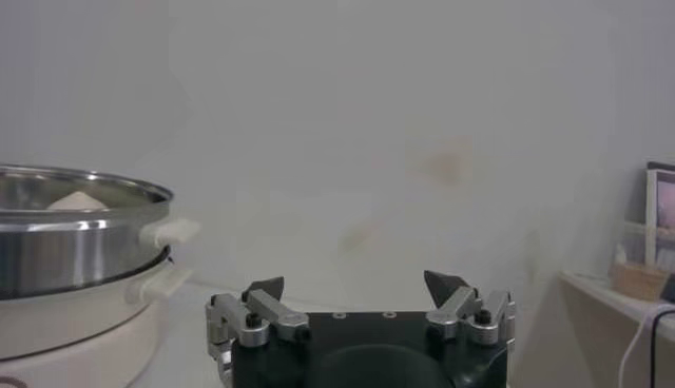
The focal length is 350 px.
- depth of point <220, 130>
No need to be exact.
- 69 centimetres
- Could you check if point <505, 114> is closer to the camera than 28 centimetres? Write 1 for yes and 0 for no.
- 0
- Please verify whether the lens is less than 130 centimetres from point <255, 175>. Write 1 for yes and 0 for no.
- 1
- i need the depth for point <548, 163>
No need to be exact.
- 68 centimetres
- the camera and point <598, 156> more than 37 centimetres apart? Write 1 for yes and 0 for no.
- 1
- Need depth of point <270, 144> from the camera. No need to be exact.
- 68 centimetres
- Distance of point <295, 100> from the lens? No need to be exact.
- 67 centimetres
